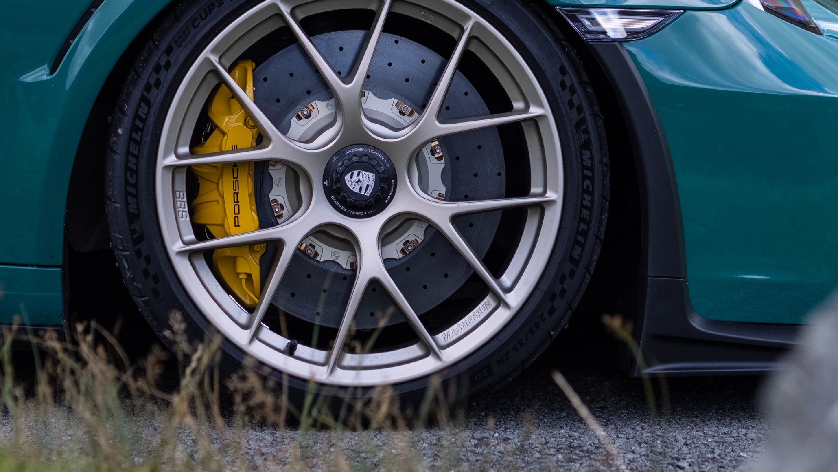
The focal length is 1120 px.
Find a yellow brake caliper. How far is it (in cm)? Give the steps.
Pixel: (230, 189)
Edges: (233, 67), (248, 306)
Size in pixels = sqrt((248 - 233)^2 + (306 - 67)^2) = 239 px
Real size ≈ 33.5 cm
Distance from the camera = focal length * real size / size in pixels = 1120 * 33.5 / 239 = 157.0 cm
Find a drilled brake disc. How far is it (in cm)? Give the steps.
Pixel: (461, 172)
Edges: (362, 31), (399, 320)
Size in pixels = sqrt((399 - 362)^2 + (320 - 31)^2) = 291 px
Real size ≈ 41.1 cm
Distance from the camera = focal length * real size / size in pixels = 1120 * 41.1 / 291 = 158.2 cm
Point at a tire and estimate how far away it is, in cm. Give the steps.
Pixel: (360, 177)
Edges: (111, 125), (605, 212)
Size in pixels = sqrt((605 - 111)^2 + (212 - 125)^2) = 502 px
Real size ≈ 69.0 cm
Distance from the camera = focal length * real size / size in pixels = 1120 * 69.0 / 502 = 153.9 cm
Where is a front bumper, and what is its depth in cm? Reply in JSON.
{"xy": [768, 160], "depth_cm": 150.7}
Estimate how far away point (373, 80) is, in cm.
156.1
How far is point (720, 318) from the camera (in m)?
1.54
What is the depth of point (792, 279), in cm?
153.1
